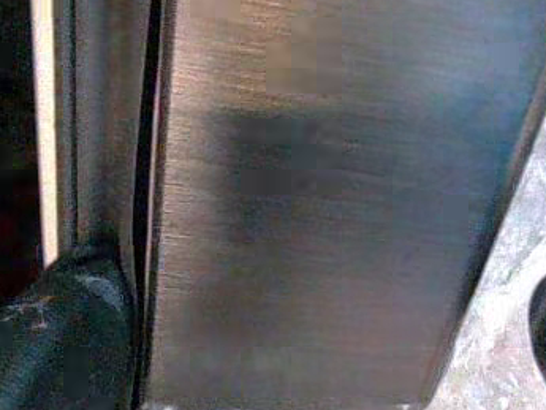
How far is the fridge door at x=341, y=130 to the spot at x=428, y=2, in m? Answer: 0.019
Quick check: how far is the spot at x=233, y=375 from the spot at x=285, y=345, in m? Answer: 0.010
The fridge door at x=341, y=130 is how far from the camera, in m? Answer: 0.084
